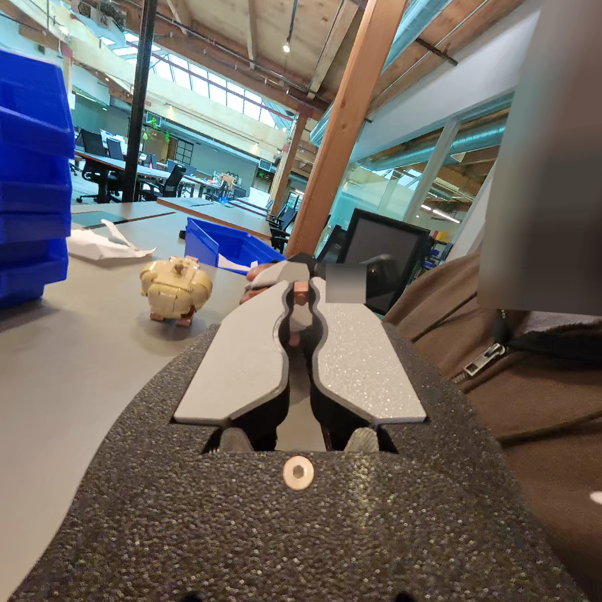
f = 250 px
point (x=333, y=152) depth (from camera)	154.5 cm.
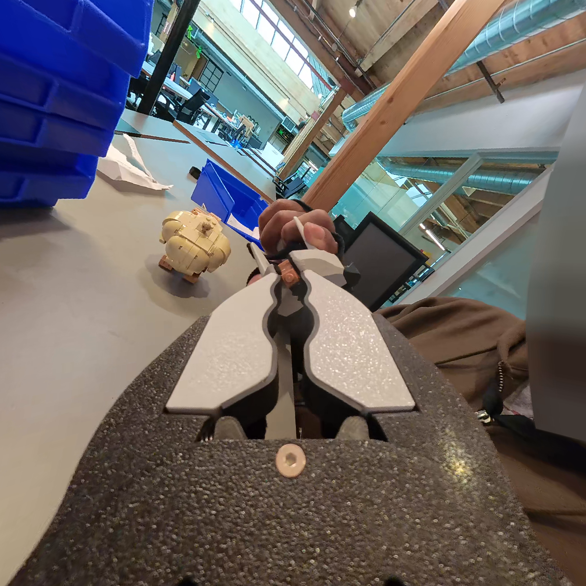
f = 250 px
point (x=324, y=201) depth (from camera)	164.0 cm.
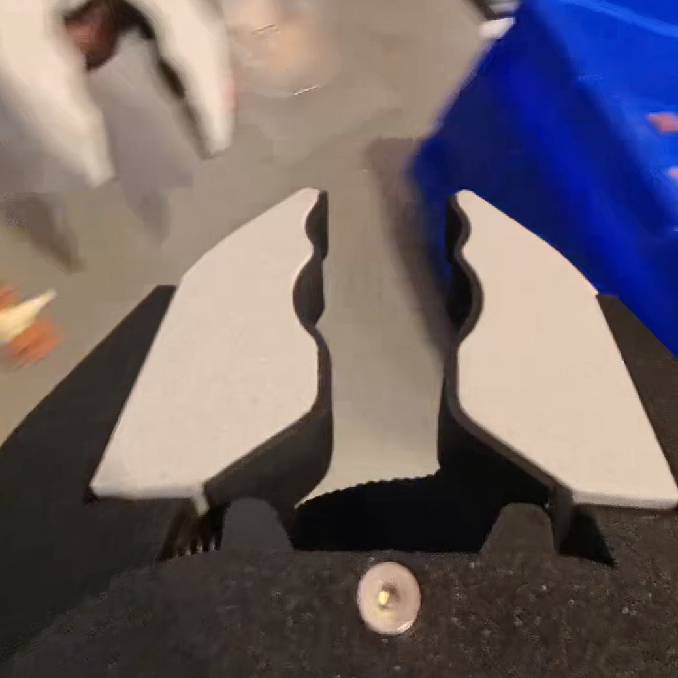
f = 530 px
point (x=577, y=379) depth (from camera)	7.8 cm.
